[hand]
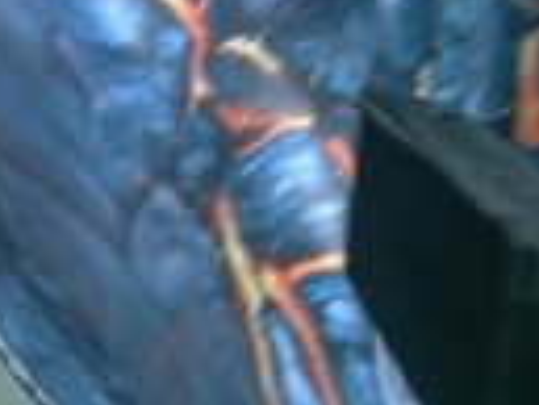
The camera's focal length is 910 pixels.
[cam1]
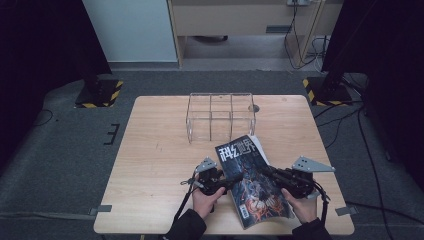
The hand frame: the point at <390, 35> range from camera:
0.129 m
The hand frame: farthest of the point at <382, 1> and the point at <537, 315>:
the point at <382, 1>
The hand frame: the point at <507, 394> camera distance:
0.081 m
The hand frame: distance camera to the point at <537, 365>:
0.081 m
